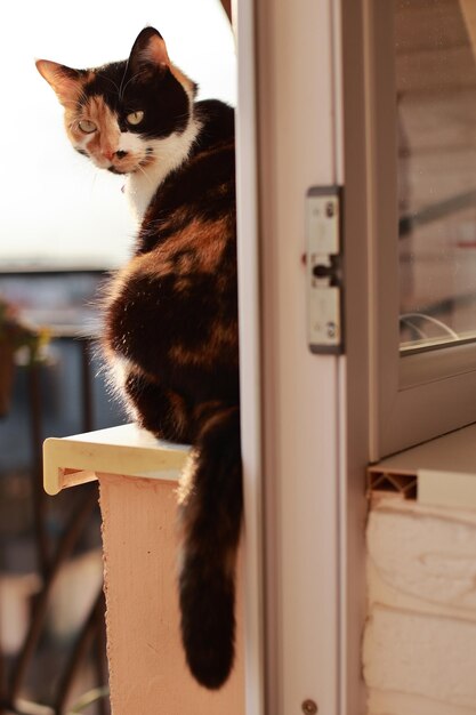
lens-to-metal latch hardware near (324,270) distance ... 93 centimeters.
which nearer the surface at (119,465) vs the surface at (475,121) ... The surface at (119,465).
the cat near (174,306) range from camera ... 113 centimeters.
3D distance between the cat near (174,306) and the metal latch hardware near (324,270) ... 24 centimeters.
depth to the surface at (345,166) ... 93 centimeters.
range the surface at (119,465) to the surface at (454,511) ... 32 centimeters.
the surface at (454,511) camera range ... 96 centimeters.
